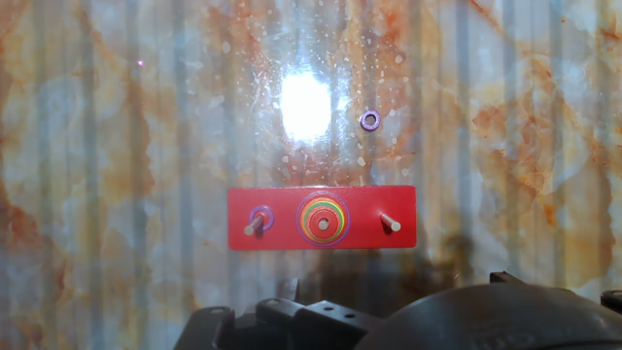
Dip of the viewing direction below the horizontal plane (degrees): 88
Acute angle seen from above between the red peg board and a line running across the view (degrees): 1
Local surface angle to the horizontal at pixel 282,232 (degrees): 3
